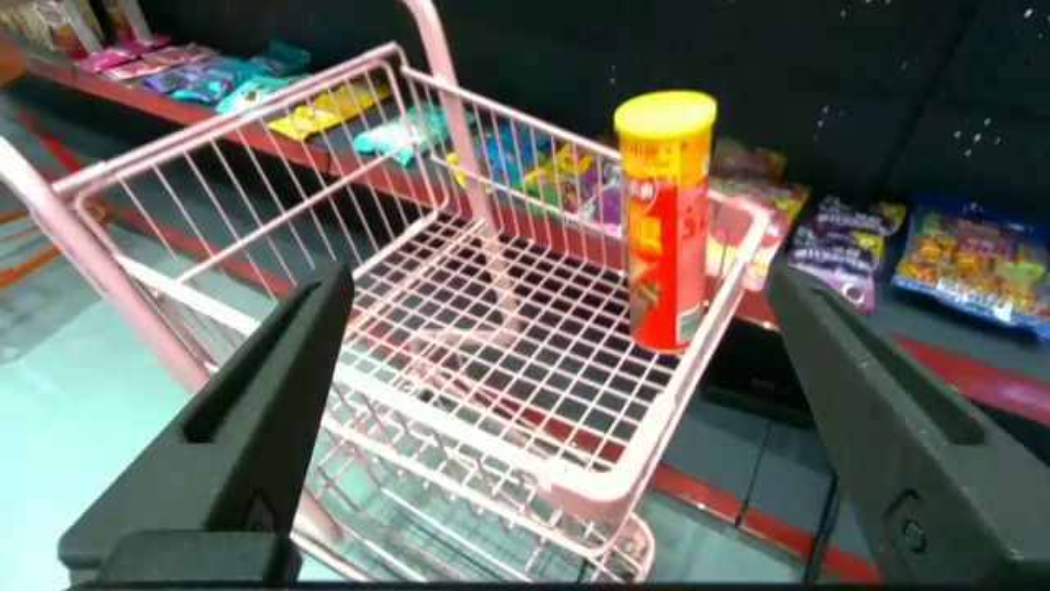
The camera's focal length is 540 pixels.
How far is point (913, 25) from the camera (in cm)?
67.5
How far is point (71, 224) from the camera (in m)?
0.36
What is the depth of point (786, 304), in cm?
11.9
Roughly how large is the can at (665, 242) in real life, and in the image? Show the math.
Physical size ~ 21.7 cm
Endpoints: (665, 92), (665, 352)
Size in the image = 352 - 92 = 260 px
